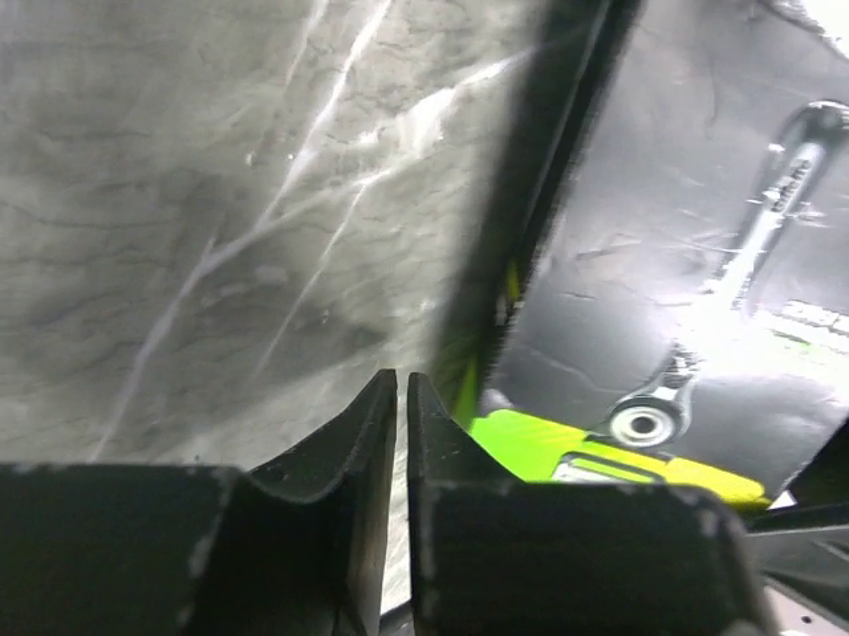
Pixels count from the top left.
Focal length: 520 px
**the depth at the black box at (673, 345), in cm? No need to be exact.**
15 cm.

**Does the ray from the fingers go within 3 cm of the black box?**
No.

